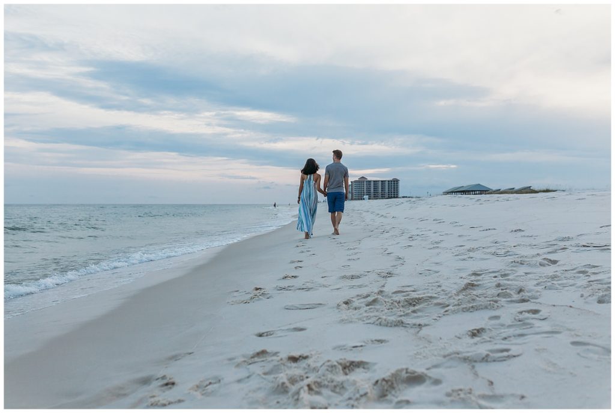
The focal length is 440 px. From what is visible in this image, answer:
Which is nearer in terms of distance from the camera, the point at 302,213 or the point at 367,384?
the point at 367,384

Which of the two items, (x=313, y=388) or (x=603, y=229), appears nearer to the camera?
(x=313, y=388)

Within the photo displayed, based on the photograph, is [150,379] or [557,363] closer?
[557,363]

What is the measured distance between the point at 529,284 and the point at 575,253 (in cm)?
125

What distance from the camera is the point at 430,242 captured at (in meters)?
6.45

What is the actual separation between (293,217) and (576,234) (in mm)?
25854

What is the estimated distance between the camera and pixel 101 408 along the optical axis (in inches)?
91.5

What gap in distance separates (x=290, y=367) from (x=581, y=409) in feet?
4.35

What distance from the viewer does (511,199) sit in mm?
13047

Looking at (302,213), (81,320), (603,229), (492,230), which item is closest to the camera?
(81,320)

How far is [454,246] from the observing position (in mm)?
5805

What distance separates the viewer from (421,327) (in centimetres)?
272

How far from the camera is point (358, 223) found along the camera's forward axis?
13281 mm

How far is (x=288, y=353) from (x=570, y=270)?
102 inches

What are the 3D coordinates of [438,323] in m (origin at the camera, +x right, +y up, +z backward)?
(0.83, -0.74, -2.78)

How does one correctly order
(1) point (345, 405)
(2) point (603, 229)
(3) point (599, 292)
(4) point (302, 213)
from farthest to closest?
(4) point (302, 213)
(2) point (603, 229)
(3) point (599, 292)
(1) point (345, 405)

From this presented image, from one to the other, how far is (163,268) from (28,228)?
1812 cm

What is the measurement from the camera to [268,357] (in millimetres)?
2520

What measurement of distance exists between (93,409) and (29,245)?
45.4 ft

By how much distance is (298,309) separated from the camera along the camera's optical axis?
3.55 metres

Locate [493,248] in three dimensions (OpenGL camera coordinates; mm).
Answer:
(2223, -501, -5188)

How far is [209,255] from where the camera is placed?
949 centimetres

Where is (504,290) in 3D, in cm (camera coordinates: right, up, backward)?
(145, -62, -321)
